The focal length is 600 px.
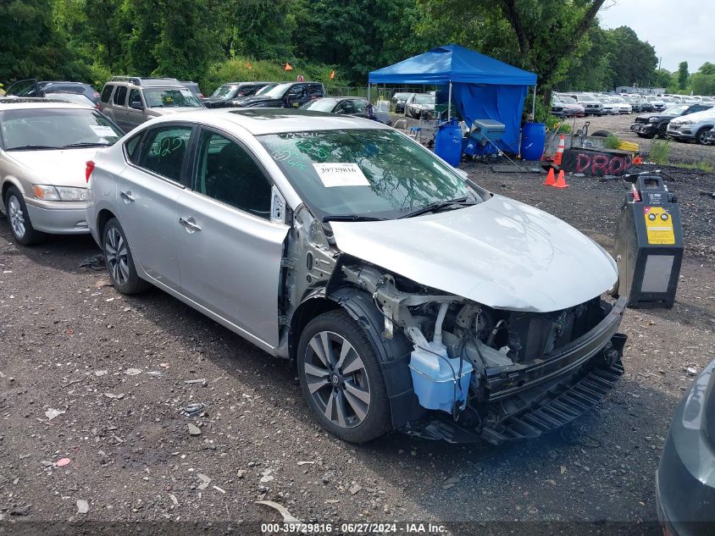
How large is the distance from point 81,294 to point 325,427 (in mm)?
3395

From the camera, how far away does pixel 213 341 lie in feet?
15.8

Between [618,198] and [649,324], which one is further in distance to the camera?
[618,198]

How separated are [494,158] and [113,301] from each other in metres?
13.1

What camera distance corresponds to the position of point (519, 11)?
1706 centimetres

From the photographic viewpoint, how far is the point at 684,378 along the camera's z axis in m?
4.41

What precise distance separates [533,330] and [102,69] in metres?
37.9

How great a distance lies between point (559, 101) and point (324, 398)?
1689 inches

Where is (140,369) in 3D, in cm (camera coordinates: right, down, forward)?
(-159, 74, 441)

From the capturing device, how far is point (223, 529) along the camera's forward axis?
9.47 ft

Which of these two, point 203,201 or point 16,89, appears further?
point 16,89

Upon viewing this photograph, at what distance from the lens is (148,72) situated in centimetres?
3267

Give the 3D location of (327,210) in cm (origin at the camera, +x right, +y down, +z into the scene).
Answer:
(-18, -35, 366)

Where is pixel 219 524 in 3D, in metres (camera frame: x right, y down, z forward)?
(-0.67, 1.24, 2.92)

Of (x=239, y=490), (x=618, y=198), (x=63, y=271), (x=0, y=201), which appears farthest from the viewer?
(x=618, y=198)

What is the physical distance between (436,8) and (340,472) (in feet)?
62.2

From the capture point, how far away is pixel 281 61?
135 feet

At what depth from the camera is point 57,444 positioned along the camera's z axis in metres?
3.52

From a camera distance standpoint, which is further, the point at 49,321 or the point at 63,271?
the point at 63,271

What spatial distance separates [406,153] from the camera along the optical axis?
15.1 ft

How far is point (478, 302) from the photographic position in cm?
297

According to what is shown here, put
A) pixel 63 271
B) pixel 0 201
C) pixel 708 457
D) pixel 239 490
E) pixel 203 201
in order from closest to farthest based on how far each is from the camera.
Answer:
pixel 708 457
pixel 239 490
pixel 203 201
pixel 63 271
pixel 0 201

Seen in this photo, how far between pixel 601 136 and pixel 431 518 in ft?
54.3
